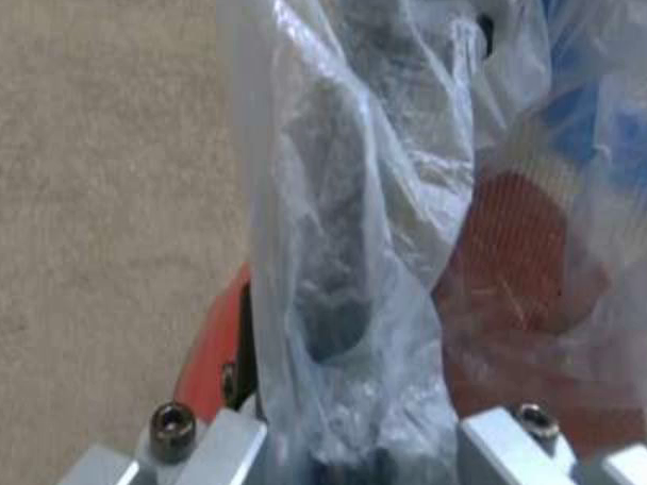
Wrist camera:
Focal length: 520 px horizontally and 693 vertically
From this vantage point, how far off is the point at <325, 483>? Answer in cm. Its depth is about 9.0 cm.
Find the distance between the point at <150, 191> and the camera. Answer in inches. It's roughly 19.1 in from the lens.
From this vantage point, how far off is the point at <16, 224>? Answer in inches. Roughly 16.5 in from the viewpoint.
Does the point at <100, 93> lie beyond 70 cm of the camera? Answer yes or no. No
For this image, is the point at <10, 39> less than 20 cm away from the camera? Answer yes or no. No
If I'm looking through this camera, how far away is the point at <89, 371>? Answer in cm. That's 40.3 cm.
